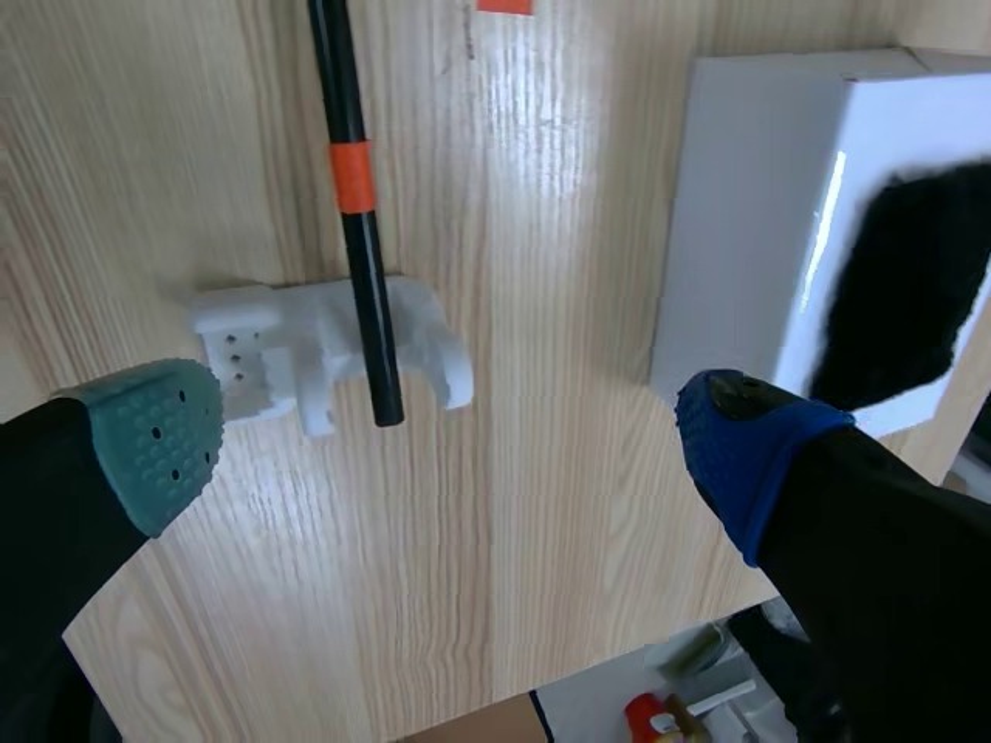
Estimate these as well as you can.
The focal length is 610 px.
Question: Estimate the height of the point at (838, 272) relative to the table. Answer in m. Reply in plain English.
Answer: The point at (838, 272) is 0.08 m above the table.

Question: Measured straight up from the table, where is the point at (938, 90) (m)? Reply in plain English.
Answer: Relative to the table, the height of the point at (938, 90) is 0.08 m.

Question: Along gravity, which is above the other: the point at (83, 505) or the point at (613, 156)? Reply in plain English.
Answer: Of the point at (83, 505) and the point at (613, 156), the point at (83, 505) is higher.

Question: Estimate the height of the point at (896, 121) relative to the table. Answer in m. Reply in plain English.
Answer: The point at (896, 121) is 0.08 m above the table.

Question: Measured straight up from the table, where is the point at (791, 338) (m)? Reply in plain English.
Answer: Relative to the table, the height of the point at (791, 338) is 0.08 m.

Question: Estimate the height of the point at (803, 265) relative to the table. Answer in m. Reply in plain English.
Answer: Relative to the table, the height of the point at (803, 265) is 0.08 m.

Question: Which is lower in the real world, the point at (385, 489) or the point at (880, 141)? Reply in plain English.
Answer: The one that's lower is the point at (385, 489).

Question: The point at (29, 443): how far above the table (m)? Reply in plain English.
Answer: Relative to the table, the height of the point at (29, 443) is 0.14 m.

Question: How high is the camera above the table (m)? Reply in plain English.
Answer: The lens's height over the table is 0.22 m.

